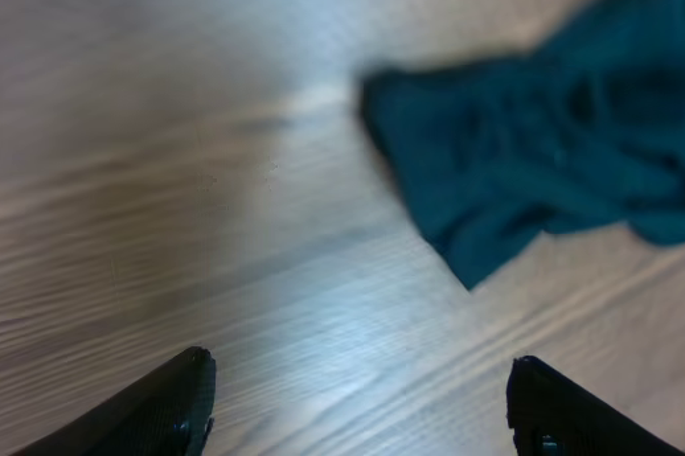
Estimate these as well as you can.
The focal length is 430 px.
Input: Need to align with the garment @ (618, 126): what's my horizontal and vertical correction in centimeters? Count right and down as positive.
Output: (14.2, -1.4)
